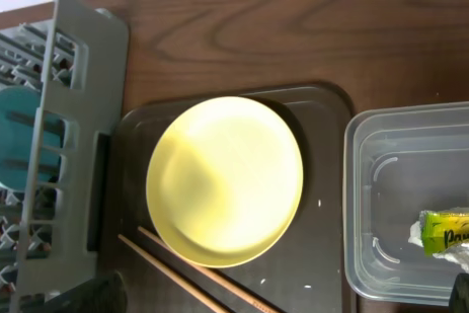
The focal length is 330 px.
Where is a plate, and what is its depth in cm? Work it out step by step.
Location: (224, 172)
Opposite edges: (224, 97), (224, 266)
Size in the image = 266 - 97 = 169 px
Actual size ≈ 18.7 cm
Depth = focal length · actual size / size in the image = 330 · 18.7 / 169 = 36.5 cm
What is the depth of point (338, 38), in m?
0.365
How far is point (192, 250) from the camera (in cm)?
36.6
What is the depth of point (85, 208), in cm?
38.5
